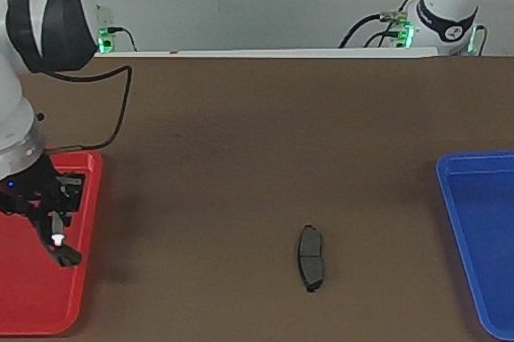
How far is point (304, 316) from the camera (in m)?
0.93
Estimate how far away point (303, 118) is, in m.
1.15
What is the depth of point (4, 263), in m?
0.97
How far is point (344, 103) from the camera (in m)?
1.18
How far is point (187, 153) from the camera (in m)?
1.10
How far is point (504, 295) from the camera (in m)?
0.95
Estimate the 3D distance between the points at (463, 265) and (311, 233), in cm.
24.0
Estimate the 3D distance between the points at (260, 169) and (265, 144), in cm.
5.4
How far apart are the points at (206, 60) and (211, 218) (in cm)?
37.2
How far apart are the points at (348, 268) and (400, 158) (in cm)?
24.3
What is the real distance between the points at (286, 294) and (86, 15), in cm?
49.6
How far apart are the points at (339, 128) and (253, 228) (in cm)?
26.6
